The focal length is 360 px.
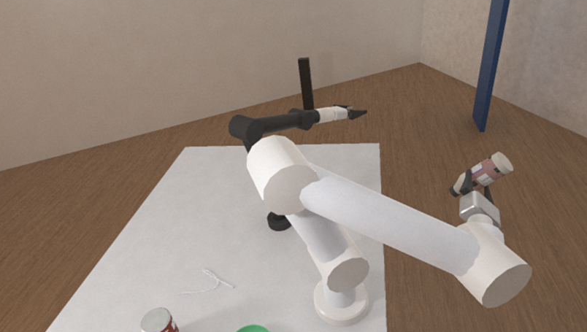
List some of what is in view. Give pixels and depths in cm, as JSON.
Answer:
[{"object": "bottle", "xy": [485, 173], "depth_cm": 88.0}]

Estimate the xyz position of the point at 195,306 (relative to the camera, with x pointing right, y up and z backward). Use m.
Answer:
(-0.280, -0.399, -1.036)

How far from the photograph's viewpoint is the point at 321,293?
3.207 ft

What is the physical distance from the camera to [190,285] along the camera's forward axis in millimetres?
1098

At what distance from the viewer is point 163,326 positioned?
0.871m

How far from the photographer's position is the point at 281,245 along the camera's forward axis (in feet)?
3.890

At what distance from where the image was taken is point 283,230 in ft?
4.048

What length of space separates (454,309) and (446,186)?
97.8 cm

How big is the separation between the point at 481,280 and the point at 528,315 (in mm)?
1425

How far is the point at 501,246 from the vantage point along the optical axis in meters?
0.672

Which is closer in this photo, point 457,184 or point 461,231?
point 461,231

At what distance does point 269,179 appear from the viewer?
0.625 m

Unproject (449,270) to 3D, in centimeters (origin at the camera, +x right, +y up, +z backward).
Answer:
(29.1, -19.5, -68.4)

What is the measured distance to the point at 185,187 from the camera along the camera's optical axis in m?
1.525

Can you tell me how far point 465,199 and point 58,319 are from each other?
3.797 ft

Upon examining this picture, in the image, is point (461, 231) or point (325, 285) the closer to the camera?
point (461, 231)

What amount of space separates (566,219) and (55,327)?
2569 mm
